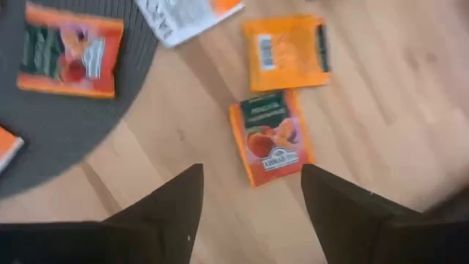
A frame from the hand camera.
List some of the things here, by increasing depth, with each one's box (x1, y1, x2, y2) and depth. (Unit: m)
orange tea bag packet: [17, 3, 124, 98]; 0.193 m
dark gray round placemat: [0, 0, 157, 197]; 0.197 m
orange tea bag packet: [243, 15, 330, 92]; 0.211 m
orange tea bag packet: [229, 89, 314, 186]; 0.212 m

